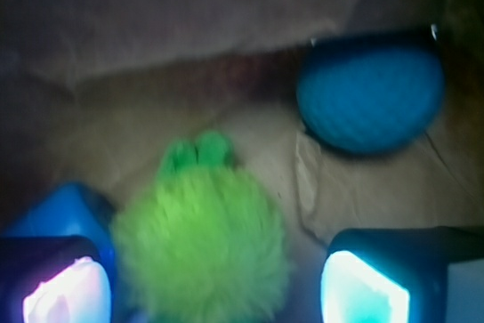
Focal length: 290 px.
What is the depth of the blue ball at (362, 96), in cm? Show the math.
Actual size: about 3.9 cm
Edges: (297, 99), (443, 93)
Size in the image = sqrt((443 - 297)^2 + (99 - 93)^2) = 146 px
Distance from the camera = focal length * actual size / size in the image = 290 * 3.9 / 146 = 7.7 cm
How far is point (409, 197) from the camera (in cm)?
9.3
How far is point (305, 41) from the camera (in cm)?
6.7
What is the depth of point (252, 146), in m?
0.102
